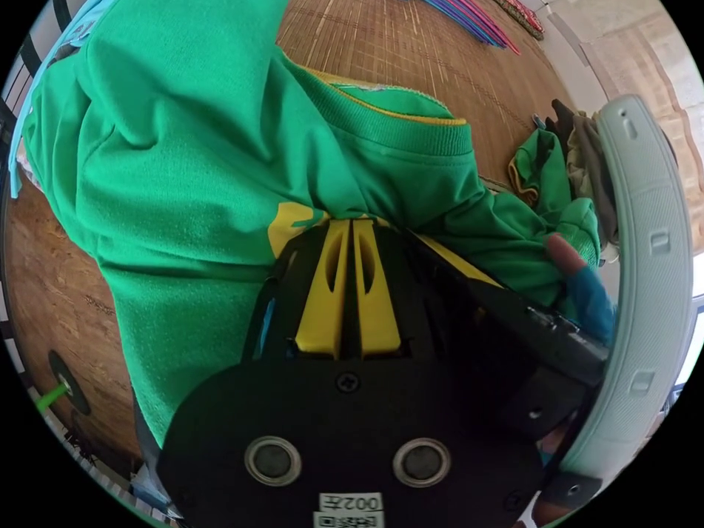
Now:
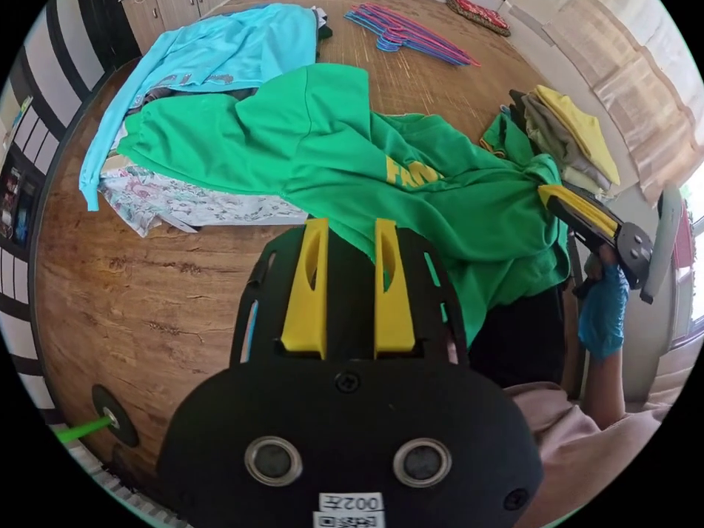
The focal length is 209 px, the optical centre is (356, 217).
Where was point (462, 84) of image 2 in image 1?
[491, 69]
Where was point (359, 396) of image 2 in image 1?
on the gripper
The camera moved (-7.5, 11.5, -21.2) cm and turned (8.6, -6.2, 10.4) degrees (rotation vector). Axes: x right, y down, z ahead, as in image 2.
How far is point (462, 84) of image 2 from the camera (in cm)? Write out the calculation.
Match in image 1: (491, 69)
Lens distortion: too large to triangulate
Estimated depth ≈ 59.5 cm
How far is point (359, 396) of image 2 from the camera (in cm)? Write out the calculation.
Match in image 1: it moves with the camera, so can't triangulate
Estimated depth ≈ 4.2 cm
